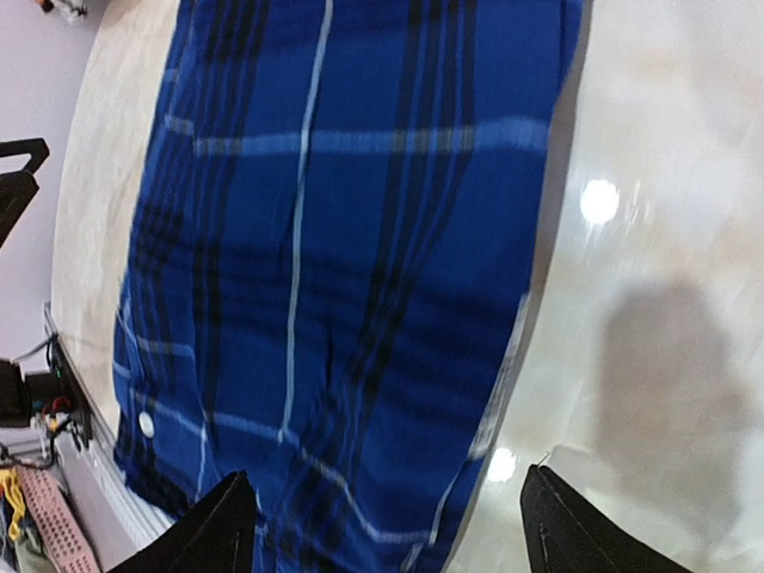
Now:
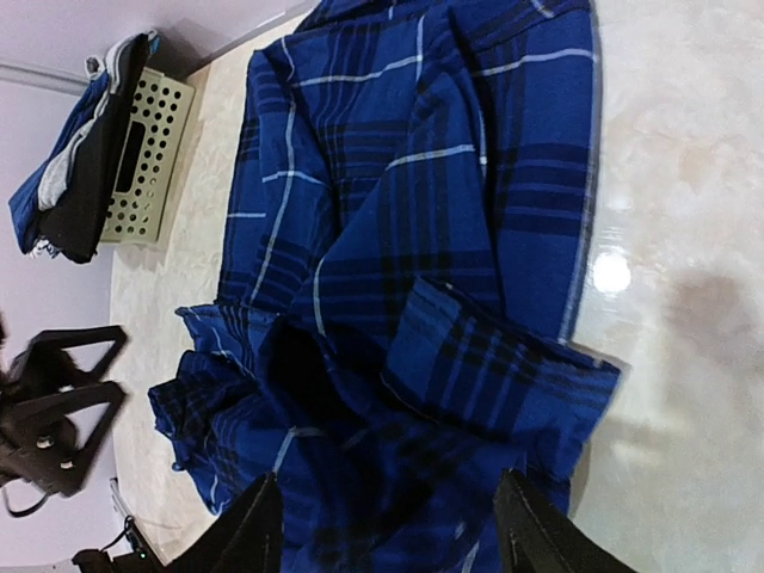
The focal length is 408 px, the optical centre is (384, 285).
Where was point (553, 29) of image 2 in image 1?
out of view
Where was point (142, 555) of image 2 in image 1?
[59, 374]
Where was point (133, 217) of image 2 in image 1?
out of view
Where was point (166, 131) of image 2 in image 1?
out of view
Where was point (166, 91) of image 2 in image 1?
out of view
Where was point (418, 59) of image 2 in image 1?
out of view
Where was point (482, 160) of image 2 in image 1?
out of view
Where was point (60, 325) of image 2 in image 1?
[24, 105]
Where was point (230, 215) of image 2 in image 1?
out of view
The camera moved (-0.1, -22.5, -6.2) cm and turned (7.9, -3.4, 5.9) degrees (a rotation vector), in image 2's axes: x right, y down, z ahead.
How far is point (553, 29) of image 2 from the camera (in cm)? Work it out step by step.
Same point in image 1: out of view, so can't triangulate
Depth: about 14.9 cm
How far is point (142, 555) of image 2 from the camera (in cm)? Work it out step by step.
Same point in image 1: (59, 374)
Lens distortion: too large to triangulate
Depth: about 48.7 cm
